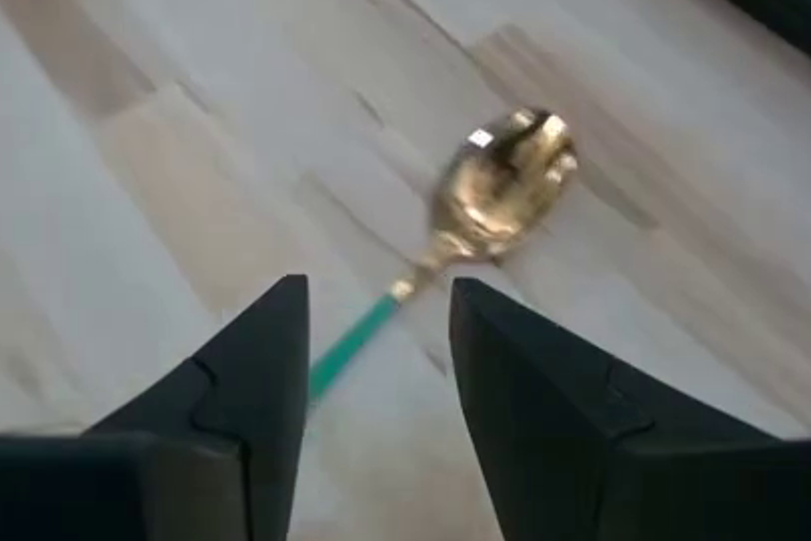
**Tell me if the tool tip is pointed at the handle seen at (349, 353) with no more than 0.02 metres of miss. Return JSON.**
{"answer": false}

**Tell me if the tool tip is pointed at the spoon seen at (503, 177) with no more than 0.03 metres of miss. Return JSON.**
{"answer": false}

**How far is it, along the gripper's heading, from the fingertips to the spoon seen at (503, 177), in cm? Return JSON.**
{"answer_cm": 9.1}

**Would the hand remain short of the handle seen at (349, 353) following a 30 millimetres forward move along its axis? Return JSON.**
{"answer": true}

